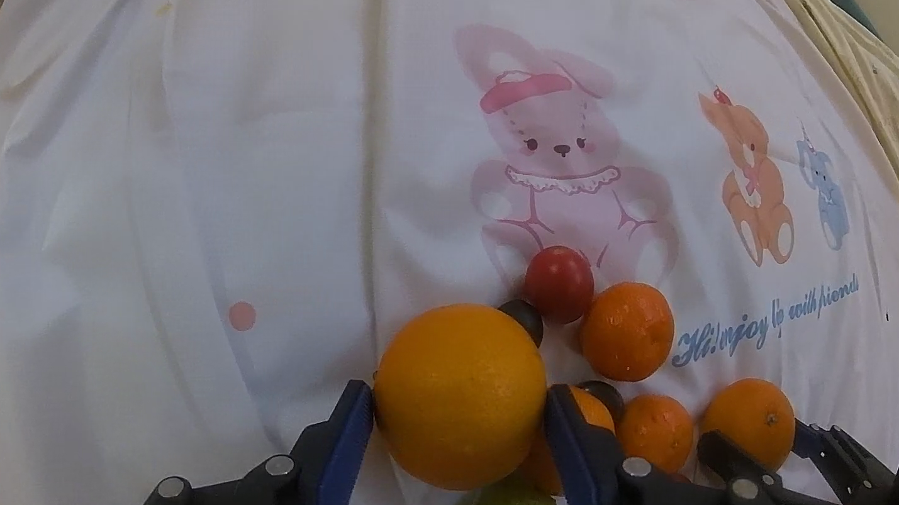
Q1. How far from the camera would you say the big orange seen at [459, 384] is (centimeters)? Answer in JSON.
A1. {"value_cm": 10.1}

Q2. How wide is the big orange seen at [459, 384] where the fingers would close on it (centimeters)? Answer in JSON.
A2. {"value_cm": 5.0}

